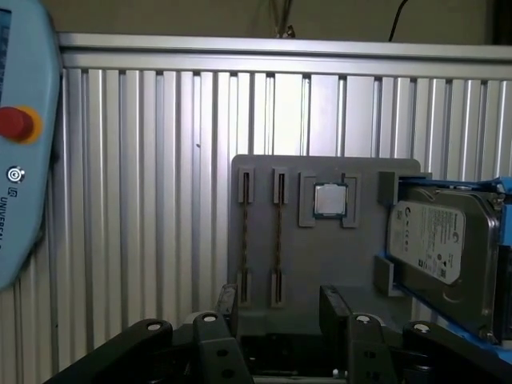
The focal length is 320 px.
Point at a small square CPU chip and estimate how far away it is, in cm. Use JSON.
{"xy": [328, 201], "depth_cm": 33.2}
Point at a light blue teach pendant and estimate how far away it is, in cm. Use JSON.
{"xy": [20, 160], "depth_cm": 30.8}
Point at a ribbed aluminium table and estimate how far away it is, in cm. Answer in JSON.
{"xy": [161, 160], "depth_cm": 34.5}
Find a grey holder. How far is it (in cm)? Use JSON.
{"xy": [320, 241], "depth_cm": 34.7}
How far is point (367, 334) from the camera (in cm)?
9.8
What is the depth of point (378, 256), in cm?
34.6
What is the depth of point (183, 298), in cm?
35.5
